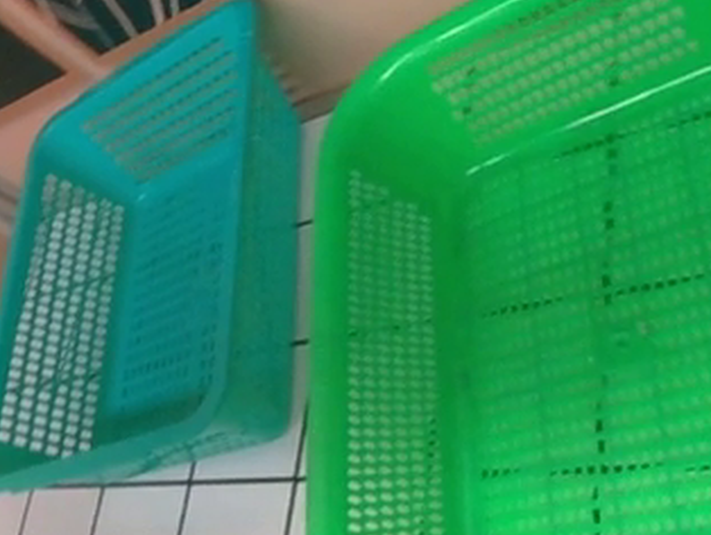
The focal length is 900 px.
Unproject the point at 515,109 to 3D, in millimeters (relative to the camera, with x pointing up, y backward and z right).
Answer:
(93, -571, 94)

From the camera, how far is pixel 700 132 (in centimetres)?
52.0

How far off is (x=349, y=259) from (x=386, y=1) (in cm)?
24.6

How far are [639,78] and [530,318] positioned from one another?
14.9cm

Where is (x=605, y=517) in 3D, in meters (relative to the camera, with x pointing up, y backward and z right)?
(-0.124, -0.447, 0.123)

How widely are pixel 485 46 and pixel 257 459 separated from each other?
11.72 inches

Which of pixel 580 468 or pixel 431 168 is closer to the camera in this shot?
pixel 580 468

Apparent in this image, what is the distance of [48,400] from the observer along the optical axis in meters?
0.684

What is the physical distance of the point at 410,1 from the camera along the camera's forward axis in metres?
0.672

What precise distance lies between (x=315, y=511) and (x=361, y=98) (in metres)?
0.252

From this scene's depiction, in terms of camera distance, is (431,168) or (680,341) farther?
(431,168)

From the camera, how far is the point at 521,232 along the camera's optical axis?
1.834 ft

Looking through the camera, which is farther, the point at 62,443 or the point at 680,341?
the point at 62,443

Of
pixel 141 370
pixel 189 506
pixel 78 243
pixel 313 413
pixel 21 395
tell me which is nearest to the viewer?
pixel 313 413

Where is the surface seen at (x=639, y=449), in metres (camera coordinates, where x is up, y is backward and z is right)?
(-0.091, -0.454, 0.140)

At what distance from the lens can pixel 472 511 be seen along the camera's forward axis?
0.487m

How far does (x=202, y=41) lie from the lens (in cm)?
69.8

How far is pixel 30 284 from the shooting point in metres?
0.715

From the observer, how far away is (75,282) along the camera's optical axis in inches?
29.38

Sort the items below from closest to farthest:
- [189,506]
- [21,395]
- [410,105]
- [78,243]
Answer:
1. [410,105]
2. [189,506]
3. [21,395]
4. [78,243]

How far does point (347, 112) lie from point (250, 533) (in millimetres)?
276

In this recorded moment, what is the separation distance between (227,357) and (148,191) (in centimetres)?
35.2

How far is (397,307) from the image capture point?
530 mm
